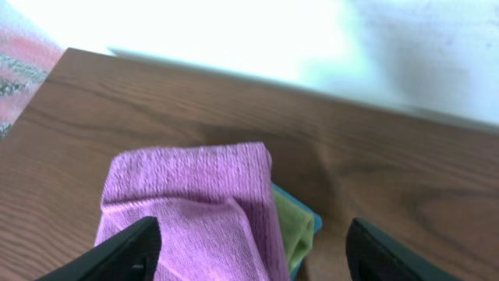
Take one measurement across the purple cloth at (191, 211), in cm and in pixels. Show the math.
Real size ≈ 14.1 cm
Edge pixels: (102, 211), (275, 211)
Apparent size = 275 − 102 = 173 px
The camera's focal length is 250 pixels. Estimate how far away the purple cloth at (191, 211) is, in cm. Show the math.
Distance from the camera = focal length × real size / apparent size = 250 × 14.1 / 173 = 20.4 cm
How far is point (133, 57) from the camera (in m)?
0.483
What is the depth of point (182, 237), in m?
0.179
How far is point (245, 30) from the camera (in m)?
0.321
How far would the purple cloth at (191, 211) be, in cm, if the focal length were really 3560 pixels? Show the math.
Distance from the camera = focal length × real size / apparent size = 3560 × 14.1 / 173 = 290.2 cm
